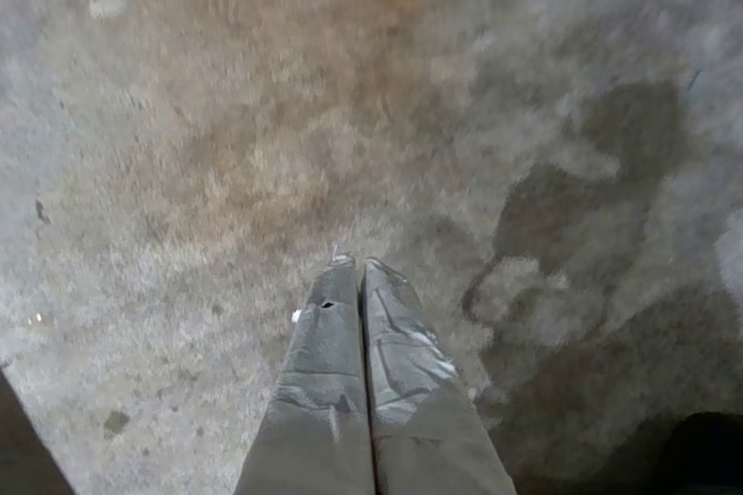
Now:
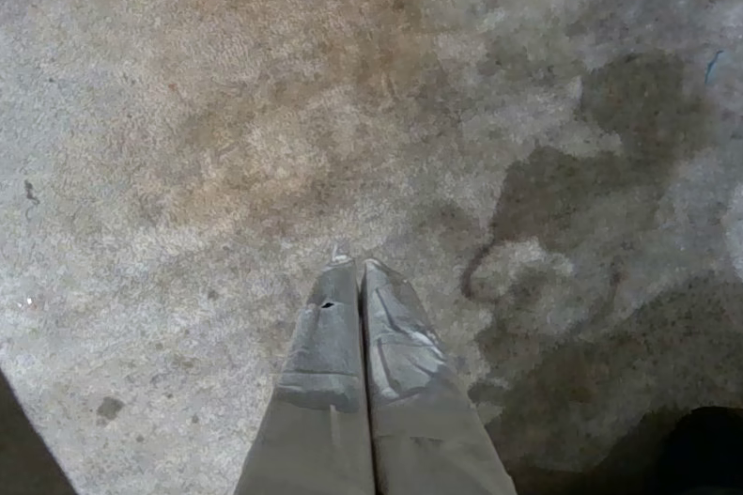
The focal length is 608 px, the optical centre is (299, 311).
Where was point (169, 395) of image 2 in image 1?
[174, 409]
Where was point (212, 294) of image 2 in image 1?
[216, 309]
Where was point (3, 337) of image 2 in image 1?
[12, 353]
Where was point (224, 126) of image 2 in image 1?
[228, 147]
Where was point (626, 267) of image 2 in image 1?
[617, 278]
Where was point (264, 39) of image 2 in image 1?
[265, 65]
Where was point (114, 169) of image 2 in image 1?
[121, 189]
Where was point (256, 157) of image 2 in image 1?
[258, 176]
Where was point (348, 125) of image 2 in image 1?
[346, 145]
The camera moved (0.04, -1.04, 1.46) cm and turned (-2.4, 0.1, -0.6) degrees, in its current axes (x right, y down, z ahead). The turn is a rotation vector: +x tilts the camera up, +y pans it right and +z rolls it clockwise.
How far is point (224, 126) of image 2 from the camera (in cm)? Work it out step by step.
In image 1: (228, 147)
Lens distortion: small
Without the rotation = (228, 147) rotated by (2.4, -0.1, 0.6) degrees = (228, 119)
Shift in y = 119 − 126 = -7 px, too small to triangulate
Depth ≈ 46.7 cm
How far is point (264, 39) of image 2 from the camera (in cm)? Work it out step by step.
In image 1: (265, 65)
Lens distortion: small
Without the rotation = (265, 65) rotated by (2.4, -0.1, 0.6) degrees = (266, 34)
Shift in y = 34 − 39 = -5 px, too small to triangulate
Depth ≈ 45.1 cm
